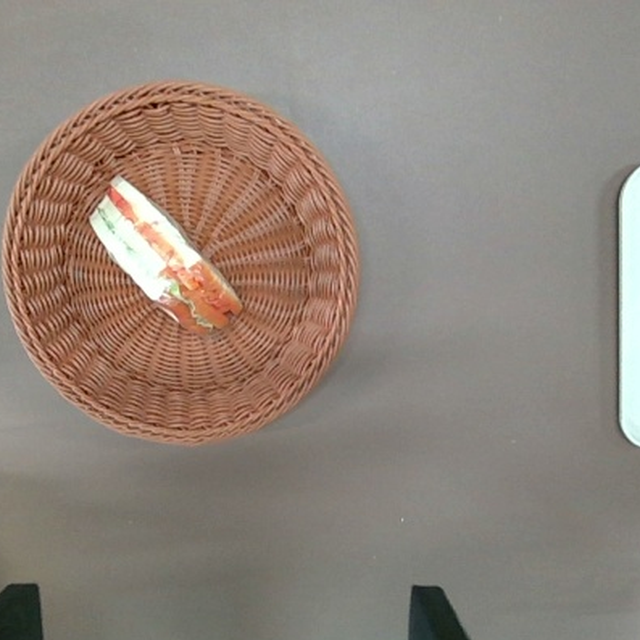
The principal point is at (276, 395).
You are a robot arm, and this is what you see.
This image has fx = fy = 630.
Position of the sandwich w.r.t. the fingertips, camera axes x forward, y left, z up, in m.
0.338, 0.079, 0.162
